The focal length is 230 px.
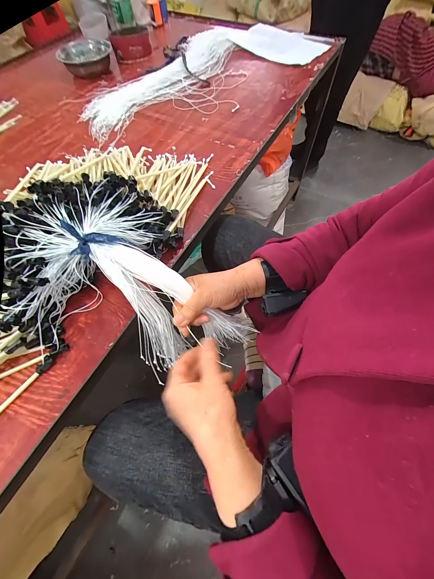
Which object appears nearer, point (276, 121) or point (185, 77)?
point (276, 121)

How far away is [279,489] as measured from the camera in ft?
0.700

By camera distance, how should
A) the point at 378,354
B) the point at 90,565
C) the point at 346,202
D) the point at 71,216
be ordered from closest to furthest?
the point at 378,354 → the point at 71,216 → the point at 90,565 → the point at 346,202

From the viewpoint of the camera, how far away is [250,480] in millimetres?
202

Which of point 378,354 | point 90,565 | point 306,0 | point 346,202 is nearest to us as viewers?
point 378,354

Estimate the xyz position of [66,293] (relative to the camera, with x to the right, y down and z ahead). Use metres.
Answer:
(-0.226, 0.006, 0.348)

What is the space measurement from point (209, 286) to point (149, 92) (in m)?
0.638

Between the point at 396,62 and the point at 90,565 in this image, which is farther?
the point at 396,62

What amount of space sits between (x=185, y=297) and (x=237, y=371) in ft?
2.075

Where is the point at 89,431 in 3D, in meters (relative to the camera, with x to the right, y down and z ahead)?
(-0.430, 0.481, 0.785)

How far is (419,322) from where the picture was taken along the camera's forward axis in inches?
5.36

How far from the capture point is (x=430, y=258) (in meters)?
0.149

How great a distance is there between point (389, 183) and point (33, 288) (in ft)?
6.029

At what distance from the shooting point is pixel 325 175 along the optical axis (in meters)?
1.434

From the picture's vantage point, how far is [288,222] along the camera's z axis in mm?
1269

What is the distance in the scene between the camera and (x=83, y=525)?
669mm

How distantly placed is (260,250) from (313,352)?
0.677 feet

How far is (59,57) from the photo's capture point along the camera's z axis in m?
0.679

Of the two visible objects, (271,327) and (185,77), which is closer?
(271,327)

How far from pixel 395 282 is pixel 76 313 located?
38.5 centimetres

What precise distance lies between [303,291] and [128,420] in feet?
1.031

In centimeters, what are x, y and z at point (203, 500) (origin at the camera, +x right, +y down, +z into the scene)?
(-1.7, 25.5, 28.1)

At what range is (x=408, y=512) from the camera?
10.4cm
